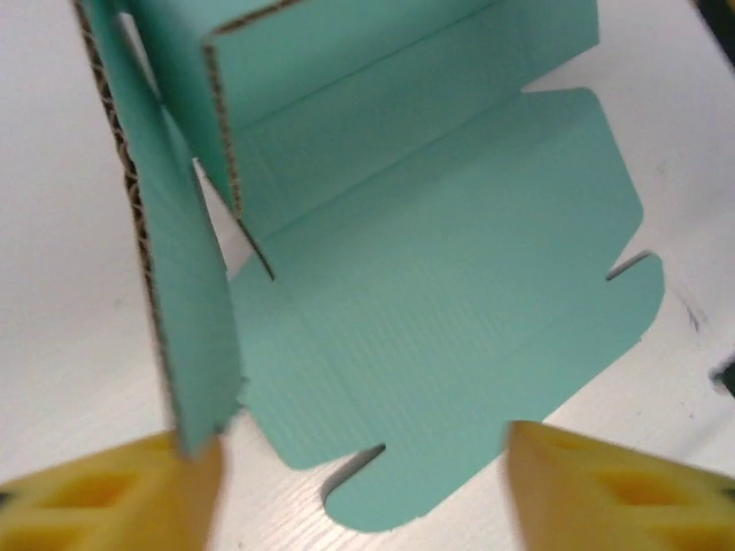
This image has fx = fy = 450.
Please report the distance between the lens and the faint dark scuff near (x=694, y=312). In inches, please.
9.3 in
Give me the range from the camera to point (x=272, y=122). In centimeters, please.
18.8 cm
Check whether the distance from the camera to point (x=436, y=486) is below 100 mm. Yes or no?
no
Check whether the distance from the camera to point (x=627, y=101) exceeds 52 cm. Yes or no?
no
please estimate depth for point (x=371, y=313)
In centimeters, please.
19.7 cm
